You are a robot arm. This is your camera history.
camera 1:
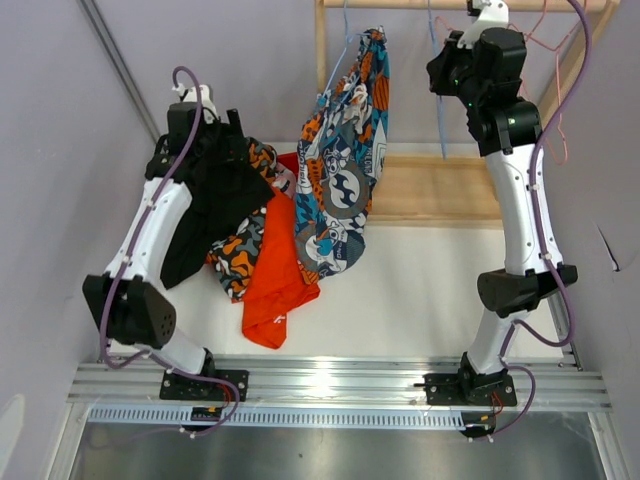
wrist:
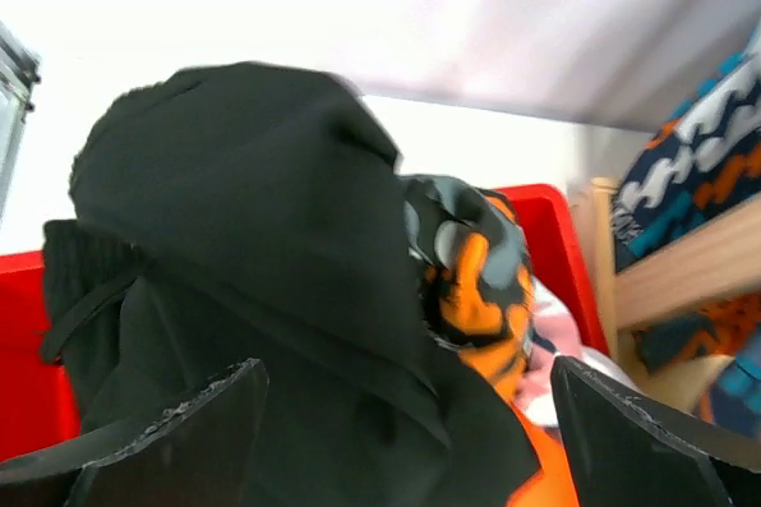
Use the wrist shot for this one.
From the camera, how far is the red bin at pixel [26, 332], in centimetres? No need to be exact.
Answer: It's roughly 35cm from the lens.
